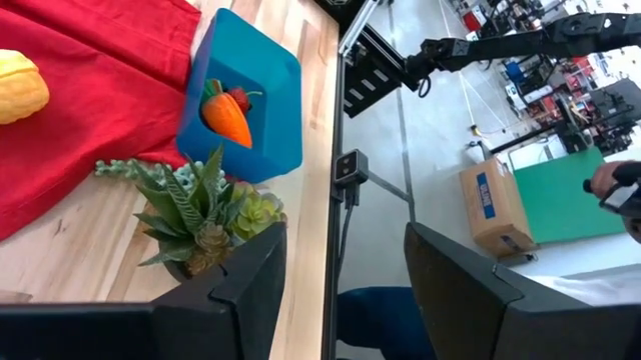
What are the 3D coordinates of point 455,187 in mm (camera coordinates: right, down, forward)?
(1314, 44, 3205)

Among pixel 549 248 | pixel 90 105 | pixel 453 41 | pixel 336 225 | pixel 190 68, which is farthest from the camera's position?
pixel 549 248

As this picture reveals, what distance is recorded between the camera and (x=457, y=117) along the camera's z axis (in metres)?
4.145

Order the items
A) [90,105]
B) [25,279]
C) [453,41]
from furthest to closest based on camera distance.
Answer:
[453,41]
[90,105]
[25,279]

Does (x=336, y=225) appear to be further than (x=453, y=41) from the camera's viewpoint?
No

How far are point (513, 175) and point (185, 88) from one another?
3642 mm

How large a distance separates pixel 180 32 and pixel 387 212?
1940 mm

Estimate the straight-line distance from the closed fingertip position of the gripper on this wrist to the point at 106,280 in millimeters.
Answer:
246

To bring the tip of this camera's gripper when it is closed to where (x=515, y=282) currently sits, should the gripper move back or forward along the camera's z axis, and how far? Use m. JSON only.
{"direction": "back", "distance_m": 0.043}

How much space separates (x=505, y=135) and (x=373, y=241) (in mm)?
3692

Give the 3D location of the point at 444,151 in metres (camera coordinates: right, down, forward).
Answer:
(1.267, -0.329, 3.371)

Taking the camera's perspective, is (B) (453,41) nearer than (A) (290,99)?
No

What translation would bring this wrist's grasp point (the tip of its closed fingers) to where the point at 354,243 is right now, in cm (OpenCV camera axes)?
(17.0, 32.6, 174.5)

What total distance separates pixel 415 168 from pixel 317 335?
8.331 ft

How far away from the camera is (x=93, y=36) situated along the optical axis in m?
0.322

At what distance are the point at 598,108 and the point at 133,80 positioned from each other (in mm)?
4129

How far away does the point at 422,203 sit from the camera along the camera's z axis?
2603mm

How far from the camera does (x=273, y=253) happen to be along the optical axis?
8.3cm

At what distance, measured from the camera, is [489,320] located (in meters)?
0.063

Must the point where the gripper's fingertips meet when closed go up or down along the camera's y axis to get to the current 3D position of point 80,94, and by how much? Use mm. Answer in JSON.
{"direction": "up", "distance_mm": 101}

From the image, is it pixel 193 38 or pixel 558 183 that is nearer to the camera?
pixel 193 38

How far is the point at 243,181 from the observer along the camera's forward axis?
0.381 m

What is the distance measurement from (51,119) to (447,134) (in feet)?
12.356

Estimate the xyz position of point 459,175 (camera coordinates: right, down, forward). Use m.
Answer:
(1.431, -0.080, 3.388)

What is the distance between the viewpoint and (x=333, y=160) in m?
0.526

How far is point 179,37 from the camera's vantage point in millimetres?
407

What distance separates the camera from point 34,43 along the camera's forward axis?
28.3 centimetres
